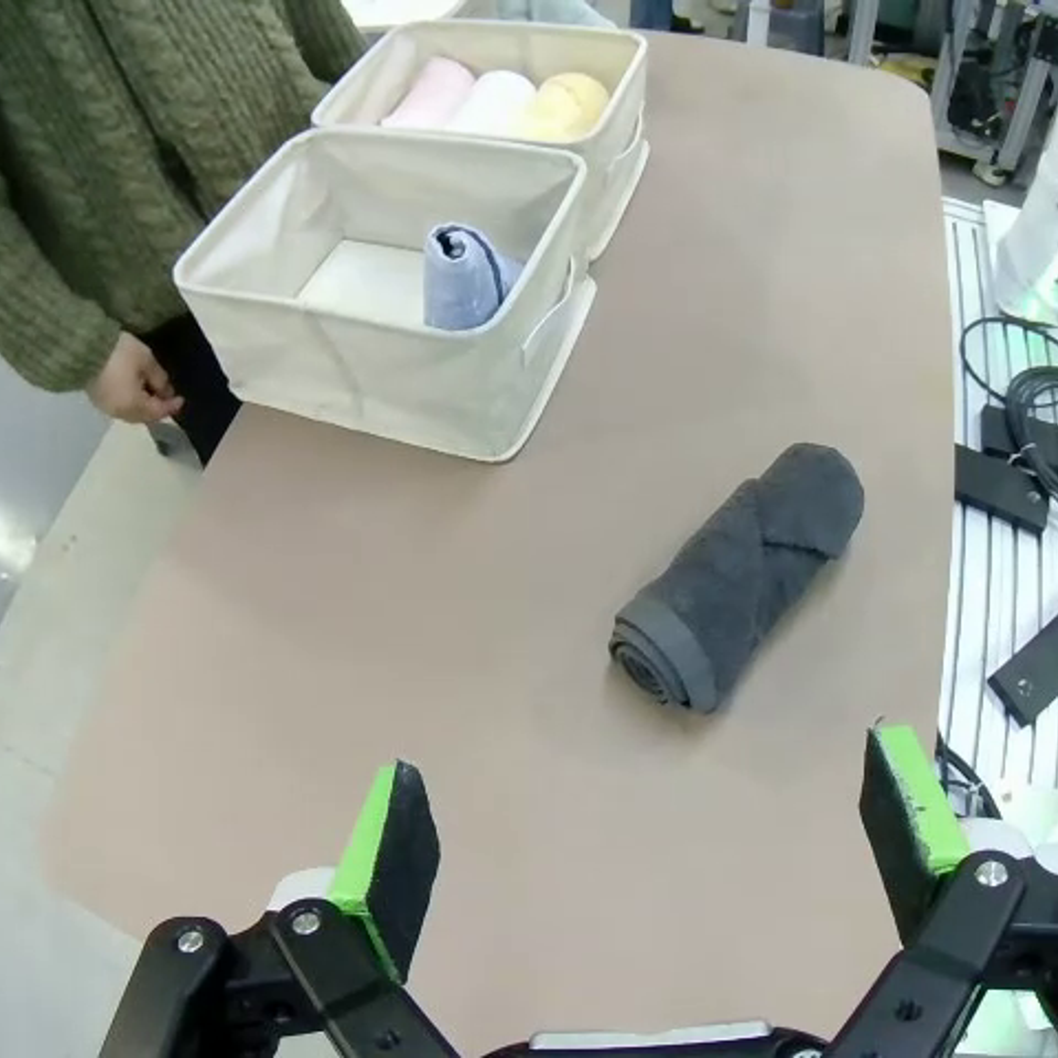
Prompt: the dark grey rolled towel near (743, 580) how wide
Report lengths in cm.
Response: 7.8

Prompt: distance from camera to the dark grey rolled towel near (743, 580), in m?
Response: 0.471

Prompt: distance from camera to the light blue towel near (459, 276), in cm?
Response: 46.1

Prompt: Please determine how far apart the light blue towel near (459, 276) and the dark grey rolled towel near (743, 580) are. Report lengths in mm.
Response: 251

